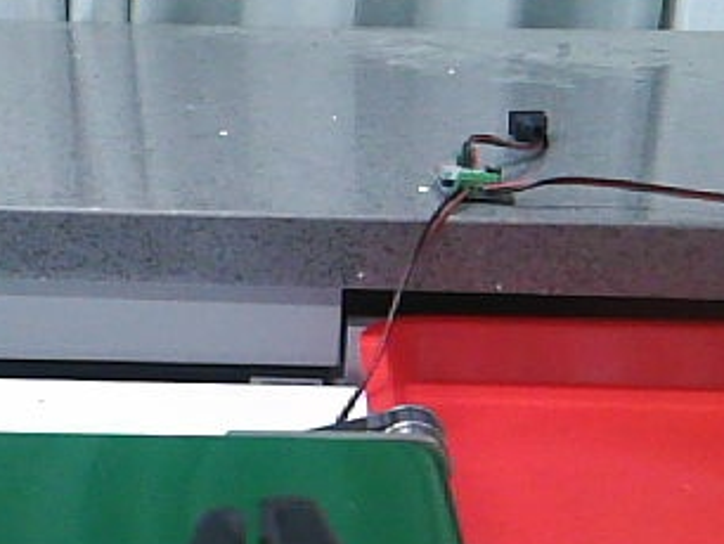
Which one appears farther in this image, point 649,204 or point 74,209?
point 649,204

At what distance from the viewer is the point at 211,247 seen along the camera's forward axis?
576 millimetres

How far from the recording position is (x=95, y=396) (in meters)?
0.59

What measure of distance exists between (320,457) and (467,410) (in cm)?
19.9

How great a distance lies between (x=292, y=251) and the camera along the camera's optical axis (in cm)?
57.8

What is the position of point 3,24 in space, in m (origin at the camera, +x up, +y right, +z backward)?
(0.236, -0.341, -1.086)

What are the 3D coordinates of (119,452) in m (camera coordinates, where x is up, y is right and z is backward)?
(-0.063, -0.084, -0.397)

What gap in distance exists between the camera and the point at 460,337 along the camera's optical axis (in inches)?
23.88

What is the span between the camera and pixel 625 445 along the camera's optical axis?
563 mm

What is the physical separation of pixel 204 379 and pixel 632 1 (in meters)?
0.72

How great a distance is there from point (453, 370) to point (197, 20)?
659 mm

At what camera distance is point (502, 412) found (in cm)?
58.8

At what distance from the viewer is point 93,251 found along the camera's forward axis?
57.4 cm

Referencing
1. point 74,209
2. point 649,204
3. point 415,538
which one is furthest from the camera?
point 649,204

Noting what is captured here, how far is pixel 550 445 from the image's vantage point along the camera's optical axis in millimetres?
559

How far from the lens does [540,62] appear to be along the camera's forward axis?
0.98 m

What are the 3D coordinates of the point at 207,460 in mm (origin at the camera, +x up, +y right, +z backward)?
(-64, -53, -395)

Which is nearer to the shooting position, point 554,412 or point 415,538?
point 415,538

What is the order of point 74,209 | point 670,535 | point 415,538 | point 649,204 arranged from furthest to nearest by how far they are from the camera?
1. point 649,204
2. point 74,209
3. point 670,535
4. point 415,538

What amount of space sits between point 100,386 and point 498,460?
0.21 m

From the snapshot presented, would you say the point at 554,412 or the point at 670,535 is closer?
the point at 670,535

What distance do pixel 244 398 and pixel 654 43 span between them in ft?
2.14

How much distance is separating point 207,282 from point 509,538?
19.9cm
